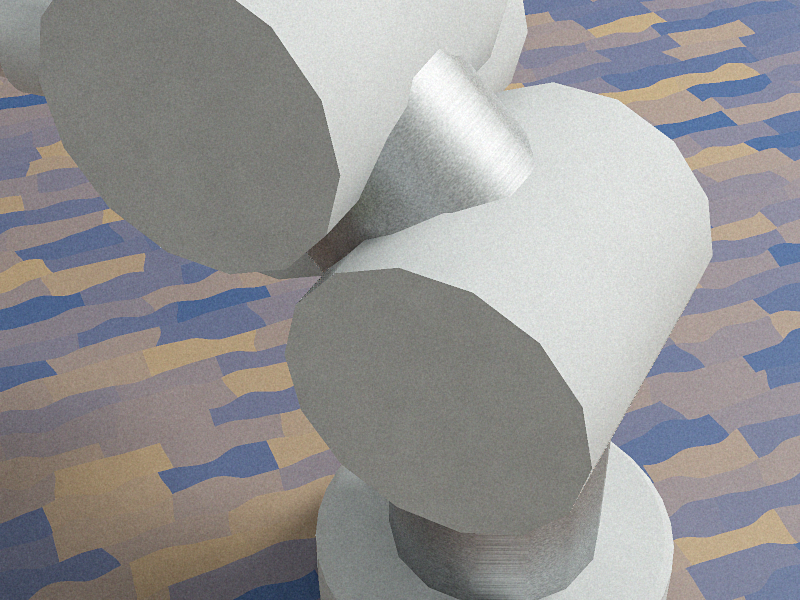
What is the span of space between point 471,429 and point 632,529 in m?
0.14

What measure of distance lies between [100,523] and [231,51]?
0.921 ft

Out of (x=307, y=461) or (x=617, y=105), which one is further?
(x=307, y=461)

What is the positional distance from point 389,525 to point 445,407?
0.13 m

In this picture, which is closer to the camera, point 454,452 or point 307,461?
point 454,452

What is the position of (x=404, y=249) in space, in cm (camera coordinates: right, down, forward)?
(0.1, -1.5, 42.5)

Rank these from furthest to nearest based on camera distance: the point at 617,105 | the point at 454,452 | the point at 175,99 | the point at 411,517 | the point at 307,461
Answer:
the point at 307,461 > the point at 411,517 > the point at 617,105 > the point at 454,452 > the point at 175,99

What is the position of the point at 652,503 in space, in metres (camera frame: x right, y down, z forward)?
(0.103, 0.083, 0.568)

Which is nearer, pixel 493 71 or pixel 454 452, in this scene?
pixel 454 452

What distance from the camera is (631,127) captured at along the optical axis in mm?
481

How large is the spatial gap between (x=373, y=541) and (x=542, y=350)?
0.572 ft

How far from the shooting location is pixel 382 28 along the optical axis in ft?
1.37

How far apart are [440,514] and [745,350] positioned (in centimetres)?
27.0

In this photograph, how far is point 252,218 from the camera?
43.4 centimetres

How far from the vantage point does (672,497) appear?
617 millimetres

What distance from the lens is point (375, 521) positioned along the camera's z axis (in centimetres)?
56.1

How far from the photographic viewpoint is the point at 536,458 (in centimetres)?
43.6

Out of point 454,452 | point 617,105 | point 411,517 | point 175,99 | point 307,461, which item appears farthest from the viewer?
point 307,461

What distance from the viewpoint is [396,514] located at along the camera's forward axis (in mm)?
537

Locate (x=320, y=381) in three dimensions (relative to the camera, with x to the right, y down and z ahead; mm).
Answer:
(-26, 27, 465)

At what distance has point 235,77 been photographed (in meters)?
0.40

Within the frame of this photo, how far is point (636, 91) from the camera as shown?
0.88 meters

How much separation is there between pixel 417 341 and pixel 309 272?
7.8cm
